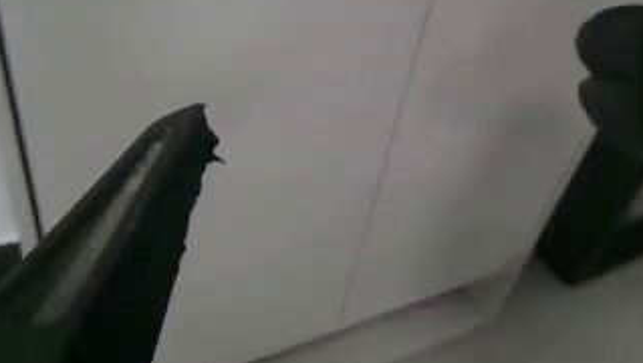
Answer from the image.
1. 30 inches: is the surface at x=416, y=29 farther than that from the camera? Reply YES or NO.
NO
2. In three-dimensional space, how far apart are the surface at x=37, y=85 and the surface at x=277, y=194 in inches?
8.3 inches
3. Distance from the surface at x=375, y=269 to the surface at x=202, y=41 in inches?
14.7 inches
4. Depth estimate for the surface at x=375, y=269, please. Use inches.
27.5 inches
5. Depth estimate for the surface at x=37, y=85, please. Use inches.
14.3 inches
